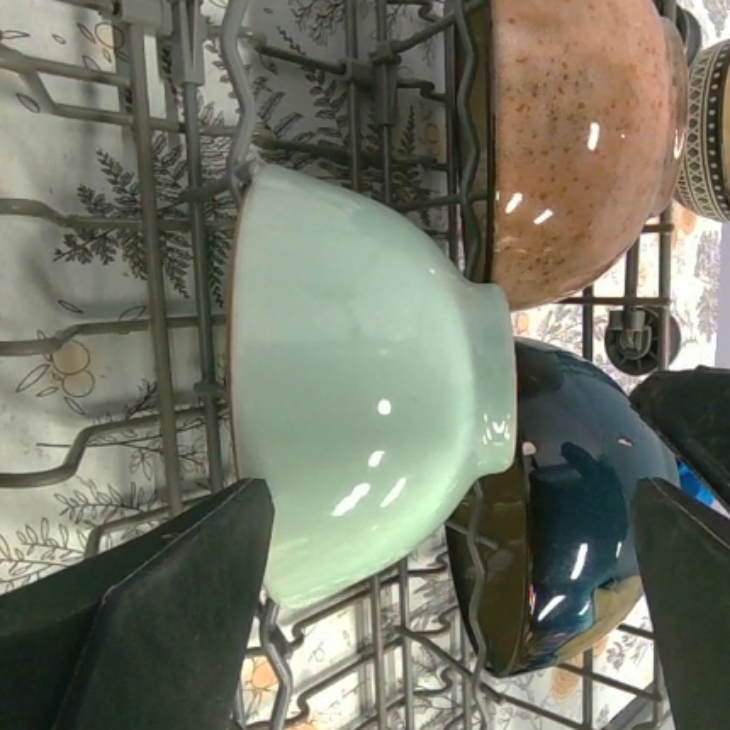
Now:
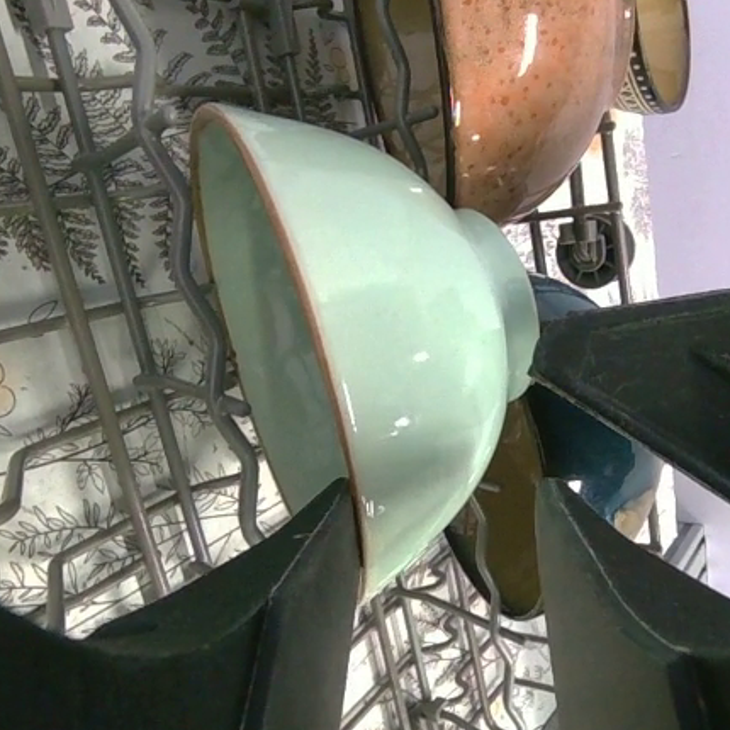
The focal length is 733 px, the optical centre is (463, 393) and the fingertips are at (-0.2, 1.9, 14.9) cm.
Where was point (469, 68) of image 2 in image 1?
[513, 165]
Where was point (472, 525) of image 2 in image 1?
[471, 577]
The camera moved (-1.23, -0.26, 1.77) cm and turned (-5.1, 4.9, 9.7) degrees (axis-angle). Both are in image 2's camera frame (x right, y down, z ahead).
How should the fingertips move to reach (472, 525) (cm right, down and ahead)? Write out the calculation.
Same point in image 1: (471, 577)
Lens distortion: small
With the camera's turn undone = (471, 577) rotated by (5.1, -4.9, -9.7) degrees = (434, 511)
Disparity in x = 434 - 472 = -38 px
Pixels from centre = 434 - 463 = -29 px
Depth = (focal length * move right - pixels from centre * move ahead) / disparity = (733 * (-1.23) - (-29) * 1.77) / (-38) = (-901.59 - (-51.33)) / (-38) = -850.26 / (-38) = 22.4 cm
Right of the camera = (x - centre x) * depth / focal length = (472 - 463) * 22.4 / 733 = 0.3 cm
Down from the camera = (y - centre y) * depth / focal length = (525 - 393) * 22.4 / 733 = 4.0 cm
From the fingertips = (right, down, depth) - fingertips = (0.3, 4.0, 22.4) - (-0.2, 1.9, 14.9) = (0.5, 2.1, 7.5) cm
Would closing now pinch that exact spot? no
